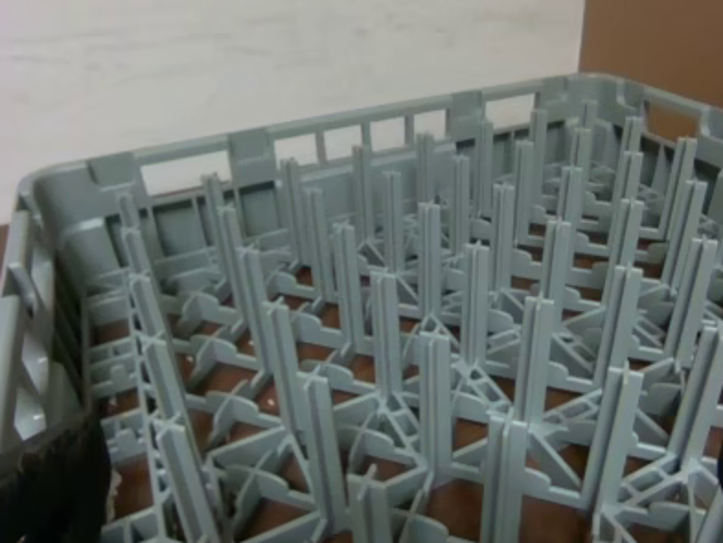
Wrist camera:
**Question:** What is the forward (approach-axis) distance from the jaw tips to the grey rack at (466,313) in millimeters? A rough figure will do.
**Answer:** 216

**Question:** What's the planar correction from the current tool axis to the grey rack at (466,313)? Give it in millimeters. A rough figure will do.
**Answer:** right: 26; down: 102

